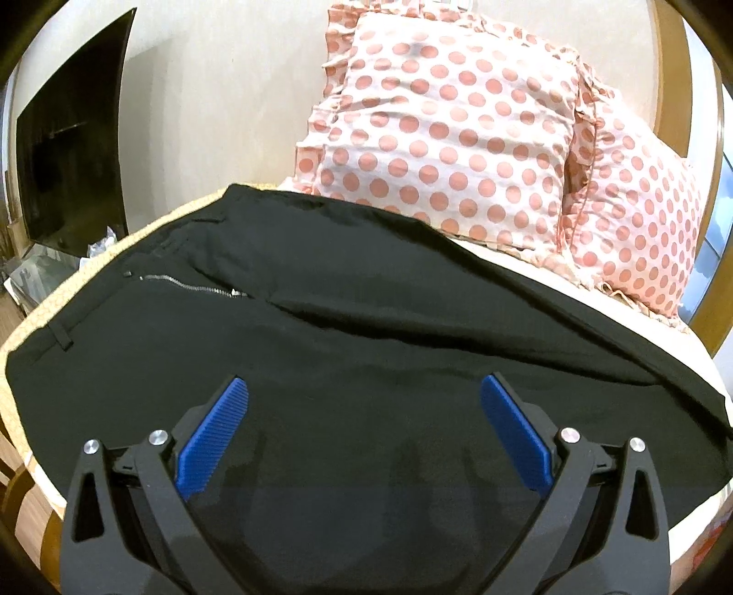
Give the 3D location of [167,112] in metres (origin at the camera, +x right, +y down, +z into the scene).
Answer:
(-0.509, -0.480, 0.463)

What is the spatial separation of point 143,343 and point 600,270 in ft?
2.048

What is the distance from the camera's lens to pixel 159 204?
1.988 feet

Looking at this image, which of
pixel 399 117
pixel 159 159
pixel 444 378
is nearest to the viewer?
pixel 444 378

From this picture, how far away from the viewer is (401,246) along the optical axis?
303 millimetres

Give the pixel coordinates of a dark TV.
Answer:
(73, 151)

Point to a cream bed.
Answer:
(28, 321)

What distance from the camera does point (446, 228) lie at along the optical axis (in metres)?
0.401

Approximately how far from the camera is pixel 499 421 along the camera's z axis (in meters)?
0.090

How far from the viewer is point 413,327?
7.92 inches

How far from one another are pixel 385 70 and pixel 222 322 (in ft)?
1.380

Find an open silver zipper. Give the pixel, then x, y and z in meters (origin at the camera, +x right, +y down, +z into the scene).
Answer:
(187, 287), at (-0.154, -0.010, 0.207)

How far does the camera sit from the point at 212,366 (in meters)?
0.153

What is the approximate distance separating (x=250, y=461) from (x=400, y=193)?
14.79 inches

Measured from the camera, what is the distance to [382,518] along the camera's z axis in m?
0.103

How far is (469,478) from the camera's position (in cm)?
12.3

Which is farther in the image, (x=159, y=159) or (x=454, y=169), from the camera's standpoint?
(x=159, y=159)

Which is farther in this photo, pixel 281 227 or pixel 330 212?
pixel 330 212

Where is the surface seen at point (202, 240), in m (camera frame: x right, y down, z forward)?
(-0.178, -0.064, 0.263)

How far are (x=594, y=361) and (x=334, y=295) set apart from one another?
24.3 cm
